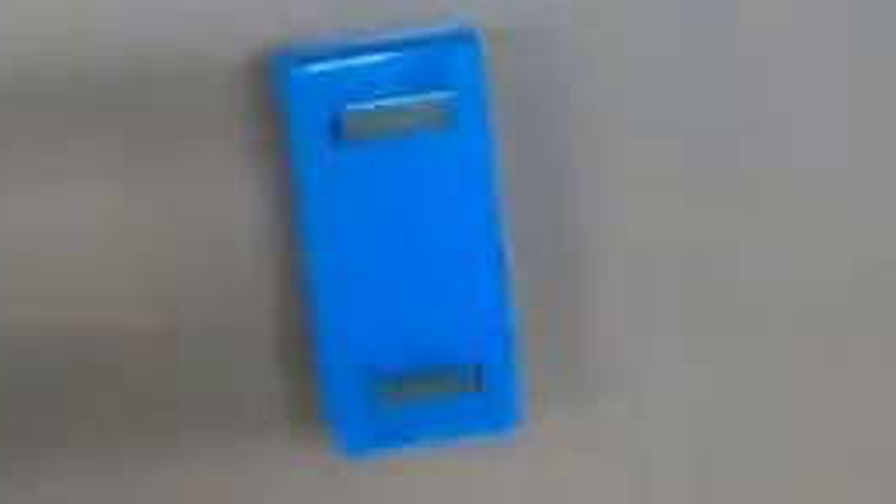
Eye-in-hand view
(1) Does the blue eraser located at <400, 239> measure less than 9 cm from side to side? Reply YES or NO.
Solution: YES
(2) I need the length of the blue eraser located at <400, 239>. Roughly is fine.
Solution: 0.11 m
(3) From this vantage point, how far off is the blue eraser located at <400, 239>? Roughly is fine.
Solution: 0.36 m
